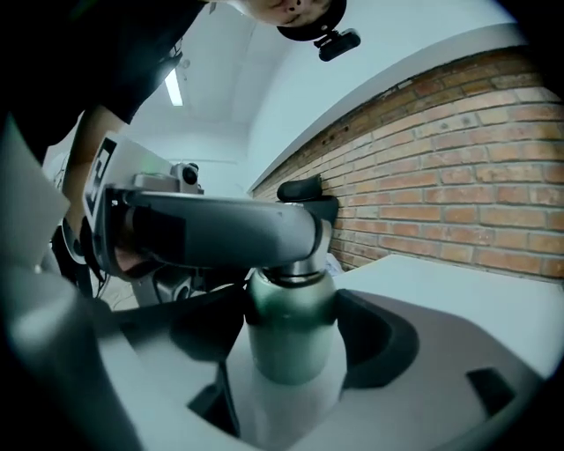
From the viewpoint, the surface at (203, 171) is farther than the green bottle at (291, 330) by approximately 2520 mm.
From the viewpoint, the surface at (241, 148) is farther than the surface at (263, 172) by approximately 1405 mm.
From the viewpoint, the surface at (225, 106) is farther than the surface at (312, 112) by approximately 1666 mm.
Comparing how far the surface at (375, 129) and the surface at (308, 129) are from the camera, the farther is the surface at (308, 129).
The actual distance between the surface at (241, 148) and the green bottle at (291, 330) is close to 3708 mm.
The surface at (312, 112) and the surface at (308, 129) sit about 106 mm from each other.
